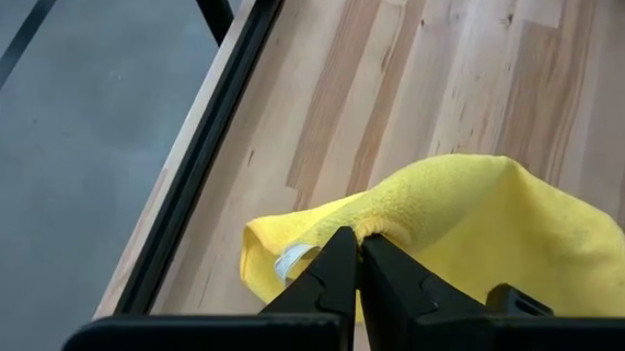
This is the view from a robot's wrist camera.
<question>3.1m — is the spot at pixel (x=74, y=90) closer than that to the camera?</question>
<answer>yes</answer>
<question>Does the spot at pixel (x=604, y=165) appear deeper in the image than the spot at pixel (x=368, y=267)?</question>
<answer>yes</answer>
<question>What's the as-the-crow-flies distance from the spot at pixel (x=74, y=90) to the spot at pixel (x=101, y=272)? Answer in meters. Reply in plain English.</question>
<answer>That's roughly 0.69m.</answer>
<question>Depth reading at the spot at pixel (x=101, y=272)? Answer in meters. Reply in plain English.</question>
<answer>1.17m.</answer>
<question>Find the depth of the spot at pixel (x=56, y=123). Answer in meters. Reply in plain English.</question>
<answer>About 1.33m.</answer>
